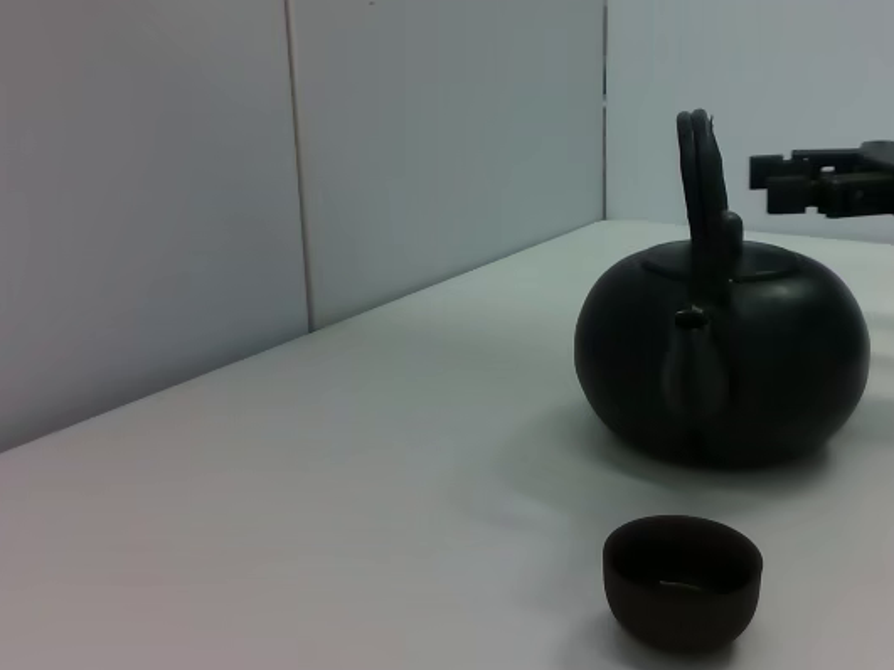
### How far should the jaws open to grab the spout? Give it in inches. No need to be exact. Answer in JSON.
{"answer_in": 1}

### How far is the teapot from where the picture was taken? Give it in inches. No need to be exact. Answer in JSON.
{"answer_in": 17}

